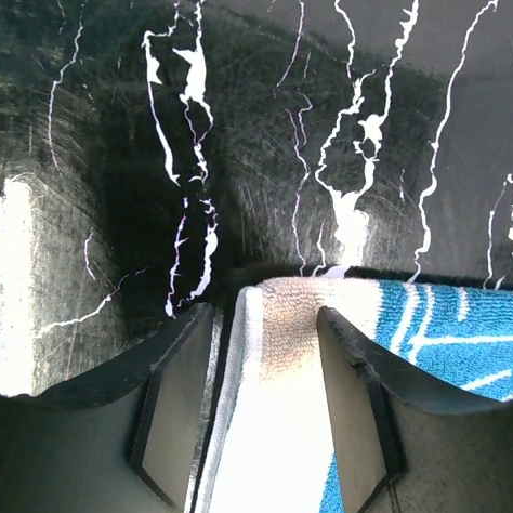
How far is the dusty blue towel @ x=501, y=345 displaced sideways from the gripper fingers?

10.8 cm right

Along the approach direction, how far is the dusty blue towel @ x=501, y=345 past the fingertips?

1.4 cm

